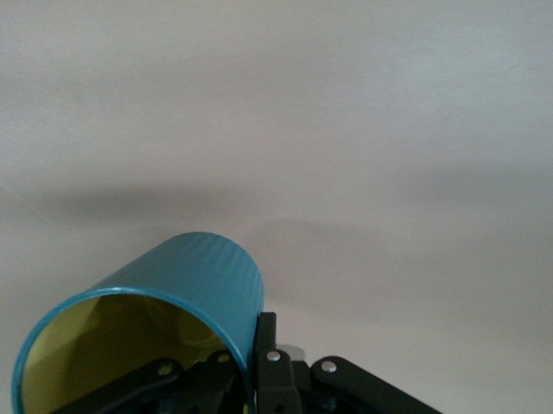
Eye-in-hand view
The segment joining the spot at pixel 462,345 and the cup at pixel 173,294 has a length of 29.2 cm.
As the crow flies, the spot at pixel 225,260 to the spot at pixel 354,267 is 15.4 cm.
The camera is separated from the cup at pixel 173,294 by 11.5 cm.
Of the spot at pixel 225,260 and the spot at pixel 53,270, the lower depth value goes to the spot at pixel 225,260.
